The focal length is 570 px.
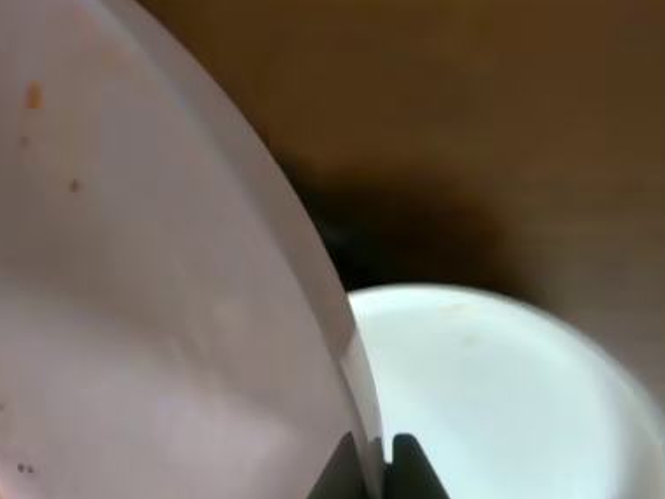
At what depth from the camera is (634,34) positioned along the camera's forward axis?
21.8 centimetres

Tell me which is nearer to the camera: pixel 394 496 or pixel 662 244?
pixel 394 496

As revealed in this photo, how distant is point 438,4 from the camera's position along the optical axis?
22.0 cm

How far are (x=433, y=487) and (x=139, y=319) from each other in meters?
0.084

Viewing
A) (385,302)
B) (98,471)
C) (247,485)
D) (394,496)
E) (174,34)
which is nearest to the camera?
(394,496)

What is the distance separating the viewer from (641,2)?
0.216 metres

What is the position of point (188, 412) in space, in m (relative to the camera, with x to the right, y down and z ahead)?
(-0.033, 0.037, 0.132)

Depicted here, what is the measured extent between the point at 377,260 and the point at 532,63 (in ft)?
0.332

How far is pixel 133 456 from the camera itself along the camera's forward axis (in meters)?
0.143

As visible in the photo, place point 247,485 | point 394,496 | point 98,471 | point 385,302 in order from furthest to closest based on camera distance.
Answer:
point 385,302
point 98,471
point 247,485
point 394,496

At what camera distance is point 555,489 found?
0.219 meters

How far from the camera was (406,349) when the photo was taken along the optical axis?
222 mm

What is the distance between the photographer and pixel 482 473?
23.0cm

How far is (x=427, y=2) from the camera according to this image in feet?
0.723

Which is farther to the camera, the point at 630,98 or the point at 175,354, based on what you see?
the point at 630,98

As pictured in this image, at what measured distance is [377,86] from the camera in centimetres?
22.7

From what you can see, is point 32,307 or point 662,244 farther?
point 662,244

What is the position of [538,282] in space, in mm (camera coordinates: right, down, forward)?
(88, 14, 236)

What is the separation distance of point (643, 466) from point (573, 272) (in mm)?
80

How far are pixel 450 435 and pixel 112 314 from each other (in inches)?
5.93

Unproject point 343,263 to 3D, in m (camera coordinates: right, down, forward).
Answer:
(0.005, 0.006, 0.238)

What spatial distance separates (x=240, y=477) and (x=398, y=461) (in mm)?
63

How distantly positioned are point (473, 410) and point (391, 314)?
0.176 ft
